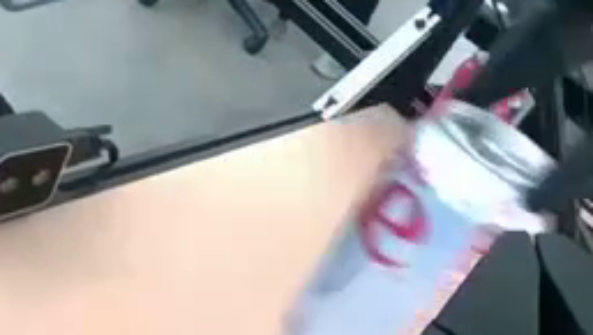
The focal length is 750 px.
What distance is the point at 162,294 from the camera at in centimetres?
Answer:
42.6
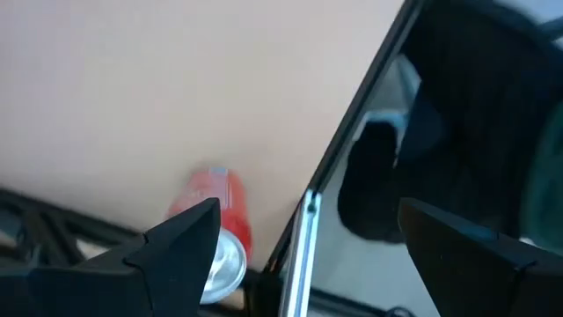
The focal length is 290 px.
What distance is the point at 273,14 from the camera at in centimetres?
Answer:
26.5
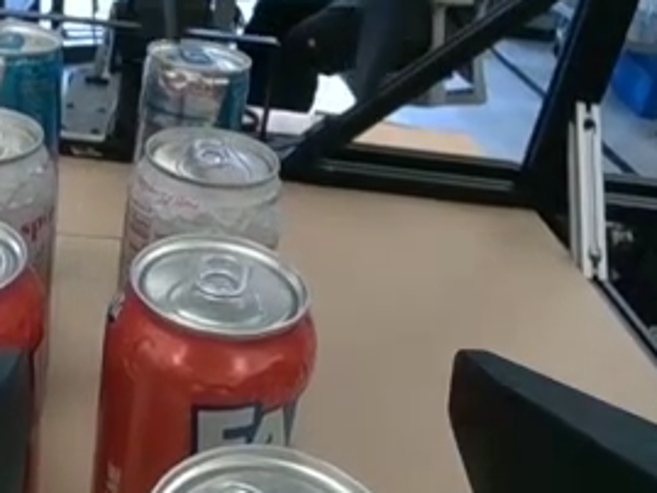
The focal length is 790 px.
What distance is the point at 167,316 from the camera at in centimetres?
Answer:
21.8
